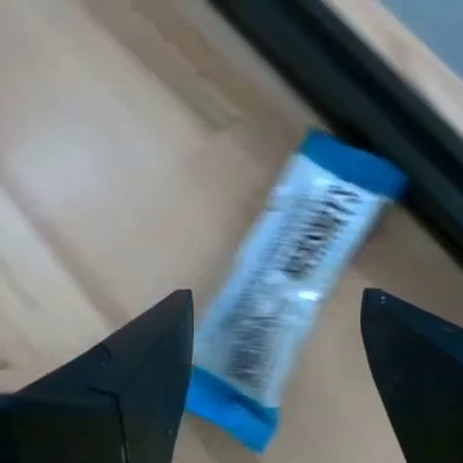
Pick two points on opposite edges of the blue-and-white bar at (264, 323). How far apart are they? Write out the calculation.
Actual span: about 9.2 cm
Edge pixels: (212, 423), (358, 148)
Apparent span = sqrt((358 - 212)^2 + (423 - 148)^2) = 311 px
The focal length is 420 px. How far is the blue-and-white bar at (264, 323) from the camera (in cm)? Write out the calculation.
Distance from the camera = focal length * actual span / apparent span = 420 * 9.2 / 311 = 12.4 cm
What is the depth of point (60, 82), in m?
0.145
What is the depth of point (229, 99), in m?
0.142
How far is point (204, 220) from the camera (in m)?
0.137
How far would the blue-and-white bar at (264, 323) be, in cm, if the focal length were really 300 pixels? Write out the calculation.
Distance from the camera = focal length * actual span / apparent span = 300 * 9.2 / 311 = 8.9 cm
